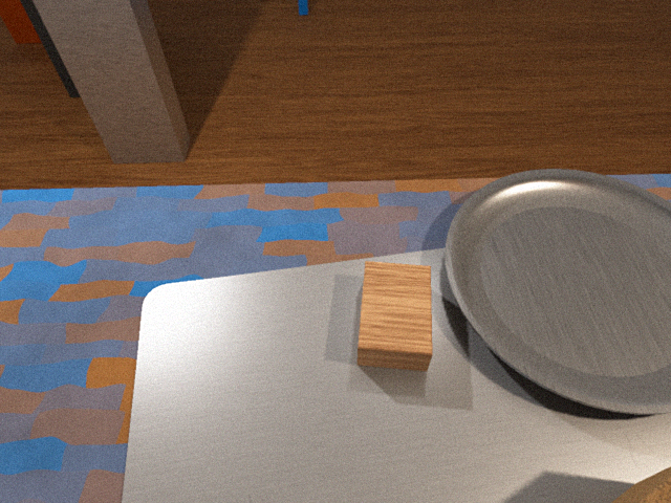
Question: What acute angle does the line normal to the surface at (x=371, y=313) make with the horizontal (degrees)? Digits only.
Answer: 90

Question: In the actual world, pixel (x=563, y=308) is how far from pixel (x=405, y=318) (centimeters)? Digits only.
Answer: 12.1

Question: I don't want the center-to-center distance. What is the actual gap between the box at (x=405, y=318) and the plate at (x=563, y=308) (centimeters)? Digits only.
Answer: 1.2

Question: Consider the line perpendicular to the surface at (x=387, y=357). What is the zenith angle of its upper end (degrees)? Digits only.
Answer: 90

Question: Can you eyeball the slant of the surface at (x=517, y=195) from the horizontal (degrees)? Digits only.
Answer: 23

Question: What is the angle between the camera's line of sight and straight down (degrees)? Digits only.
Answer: 38

